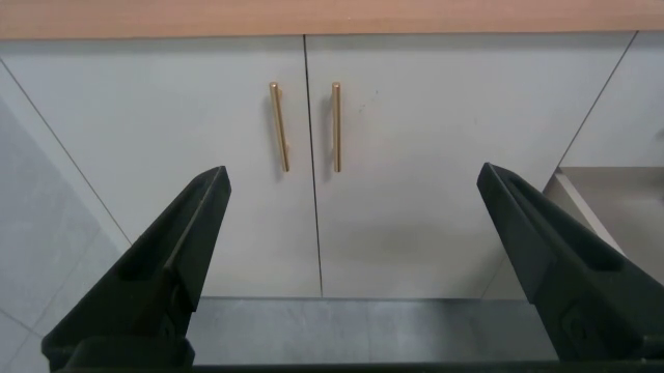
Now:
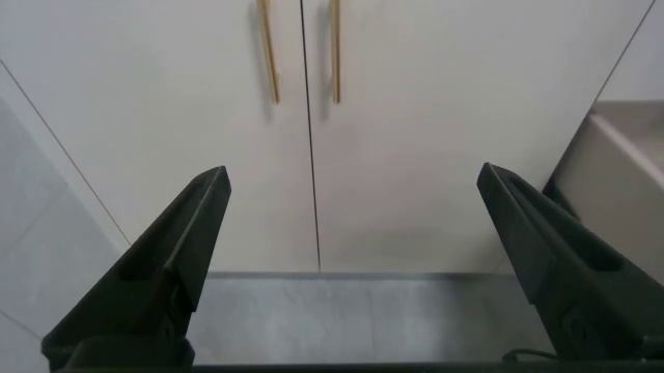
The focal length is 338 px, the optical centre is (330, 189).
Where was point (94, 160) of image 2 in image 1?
[126, 209]
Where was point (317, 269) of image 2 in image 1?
[320, 295]
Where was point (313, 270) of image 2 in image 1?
[315, 295]
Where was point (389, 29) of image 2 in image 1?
[381, 114]
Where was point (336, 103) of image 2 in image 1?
[337, 171]
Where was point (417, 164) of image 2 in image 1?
[408, 212]
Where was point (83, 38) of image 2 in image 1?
[125, 121]
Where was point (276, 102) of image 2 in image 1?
[286, 170]
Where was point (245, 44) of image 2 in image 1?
[260, 125]
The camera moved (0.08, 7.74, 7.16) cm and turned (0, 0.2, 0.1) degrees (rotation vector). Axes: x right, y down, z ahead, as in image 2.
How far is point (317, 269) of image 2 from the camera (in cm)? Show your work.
Same point in image 1: (320, 295)
Lens distortion: small
Without the rotation = (320, 295) rotated by (0, -0.2, -0.1) degrees = (319, 295)
Shift in y = 295 - 269 = 26 px
Pixels from centre = 295 - 189 = 106 px
Depth = (focal length × move down - pixels from centre × move ahead) / shift = (338 × 7.74 - 106 × 7.16) / 26 = (2616.12 - 758.96) / 26 = 1857.16 / 26 = 71.4 cm
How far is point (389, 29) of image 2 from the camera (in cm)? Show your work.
Same point in image 1: (381, 114)
Lens distortion: small
Without the rotation = (381, 114) rotated by (0, -0.2, -0.1) degrees = (380, 114)
Shift in y = 114 - 29 = 85 px
Pixels from centre = 114 - 189 = -75 px
Depth = (focal length × move down - pixels from centre × move ahead) / shift = (338 × 7.74 - (-75) × 7.16) / 85 = (2616.12 - (-537)) / 85 = 3153.12 / 85 = 37.1 cm
